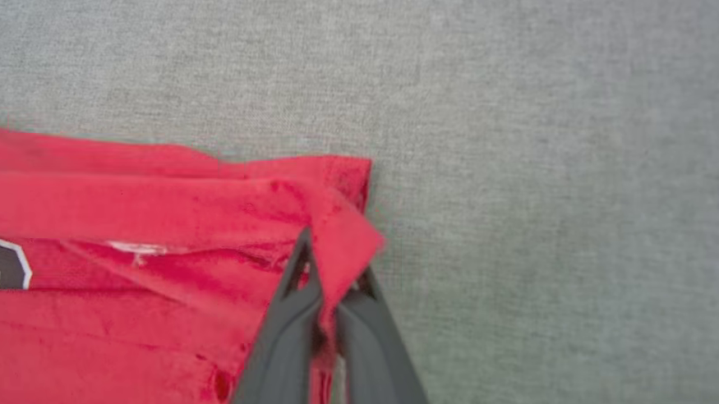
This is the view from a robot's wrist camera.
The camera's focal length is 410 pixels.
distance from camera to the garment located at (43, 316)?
6.1 inches.
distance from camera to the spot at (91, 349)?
6.0 inches.
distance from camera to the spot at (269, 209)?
5.7 inches.
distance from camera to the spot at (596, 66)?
6.1 inches.
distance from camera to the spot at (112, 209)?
6.0 inches.
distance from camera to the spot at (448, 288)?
5.6 inches.
